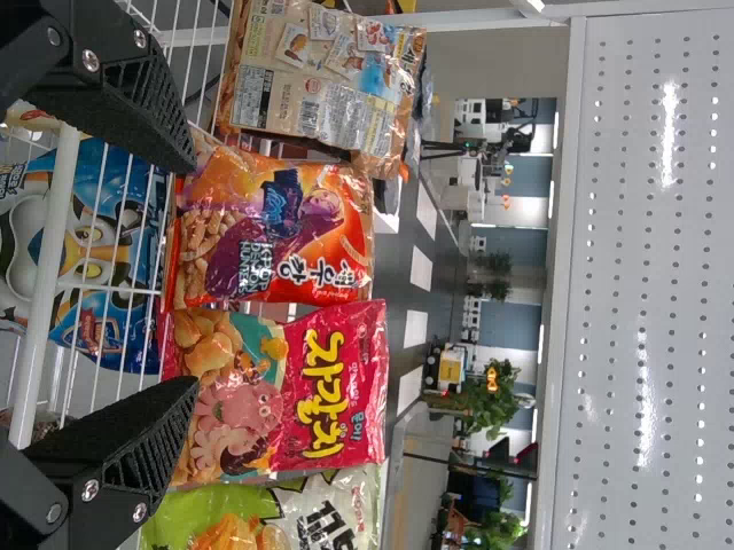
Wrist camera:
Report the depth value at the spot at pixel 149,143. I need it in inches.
Depth: 5.6 inches.

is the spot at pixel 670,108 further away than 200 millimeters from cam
yes

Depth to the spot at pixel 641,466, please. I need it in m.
That's 0.415 meters.

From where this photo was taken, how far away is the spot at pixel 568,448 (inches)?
About 16.9 inches.

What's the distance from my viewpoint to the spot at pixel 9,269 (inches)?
About 18.5 inches.

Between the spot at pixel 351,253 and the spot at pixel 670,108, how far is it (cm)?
Roughly 34.9 centimeters in a straight line.

